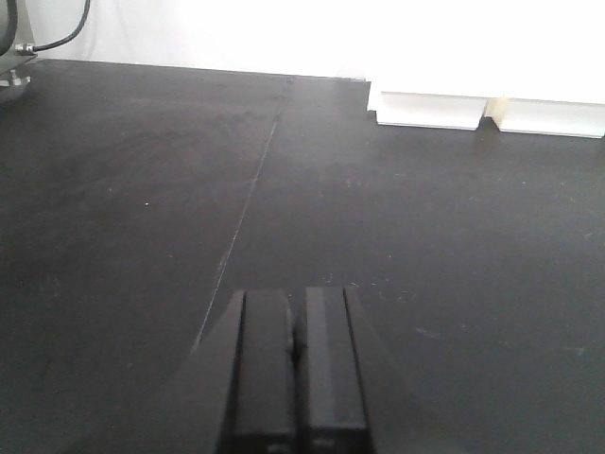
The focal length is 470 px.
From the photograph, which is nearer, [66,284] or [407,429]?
[407,429]

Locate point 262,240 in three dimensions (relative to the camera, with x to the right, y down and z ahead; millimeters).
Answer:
(-26, 30, 397)

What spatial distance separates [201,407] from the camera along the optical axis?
0.07 m

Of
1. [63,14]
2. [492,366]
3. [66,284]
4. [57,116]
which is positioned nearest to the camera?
[492,366]

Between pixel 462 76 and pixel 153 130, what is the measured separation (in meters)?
0.38

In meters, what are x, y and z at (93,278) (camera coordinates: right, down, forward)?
(-0.149, 0.055, 0.351)

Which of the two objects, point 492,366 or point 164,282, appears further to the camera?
point 164,282

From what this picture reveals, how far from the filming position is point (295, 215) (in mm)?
432

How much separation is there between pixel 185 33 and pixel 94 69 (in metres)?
0.16

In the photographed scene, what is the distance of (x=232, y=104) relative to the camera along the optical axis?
0.67 metres

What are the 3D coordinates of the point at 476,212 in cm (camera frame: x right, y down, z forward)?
(17.5, 0.7, 44.6)

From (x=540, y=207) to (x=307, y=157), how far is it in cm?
24.2

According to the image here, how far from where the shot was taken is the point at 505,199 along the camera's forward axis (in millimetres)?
469

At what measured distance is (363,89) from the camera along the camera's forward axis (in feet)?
2.45

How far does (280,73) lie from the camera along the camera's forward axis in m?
0.81

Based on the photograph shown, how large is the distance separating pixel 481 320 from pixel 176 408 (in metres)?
0.30

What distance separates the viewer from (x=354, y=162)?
52.6cm

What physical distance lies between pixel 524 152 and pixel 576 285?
24.2cm

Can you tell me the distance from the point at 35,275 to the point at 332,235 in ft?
0.77

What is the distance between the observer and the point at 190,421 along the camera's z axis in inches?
2.61

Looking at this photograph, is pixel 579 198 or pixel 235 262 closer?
pixel 235 262

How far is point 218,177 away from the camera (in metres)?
0.49

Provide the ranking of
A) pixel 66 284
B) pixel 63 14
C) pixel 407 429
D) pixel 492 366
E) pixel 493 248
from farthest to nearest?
pixel 63 14, pixel 493 248, pixel 66 284, pixel 492 366, pixel 407 429
